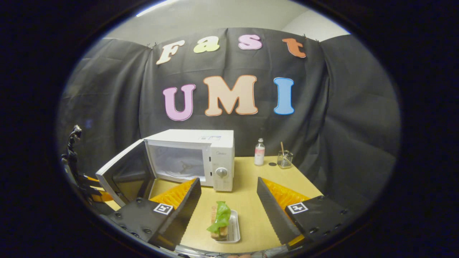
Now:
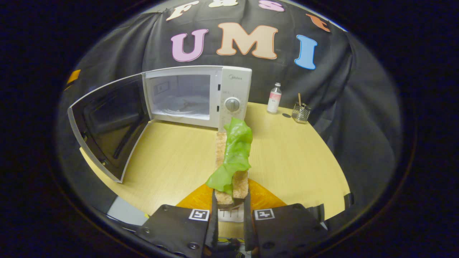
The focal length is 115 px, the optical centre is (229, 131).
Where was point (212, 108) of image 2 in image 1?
[206, 173]
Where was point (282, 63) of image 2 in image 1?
[263, 115]
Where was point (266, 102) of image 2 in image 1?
[253, 156]
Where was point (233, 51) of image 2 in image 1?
[219, 110]
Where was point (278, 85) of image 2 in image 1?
[261, 141]
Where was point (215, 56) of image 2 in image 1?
[204, 116]
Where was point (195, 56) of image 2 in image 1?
[186, 116]
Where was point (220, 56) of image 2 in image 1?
[209, 117]
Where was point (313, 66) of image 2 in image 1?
[292, 110]
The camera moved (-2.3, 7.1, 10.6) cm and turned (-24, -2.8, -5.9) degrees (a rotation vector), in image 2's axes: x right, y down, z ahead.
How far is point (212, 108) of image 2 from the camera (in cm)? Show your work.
Match in image 1: (206, 173)
Lens distortion: too large to triangulate
Depth by eye ≈ 33.4 cm
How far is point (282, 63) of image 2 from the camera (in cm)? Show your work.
Match in image 1: (263, 115)
Lens distortion: too large to triangulate
Depth by eye ≈ 48.4 cm
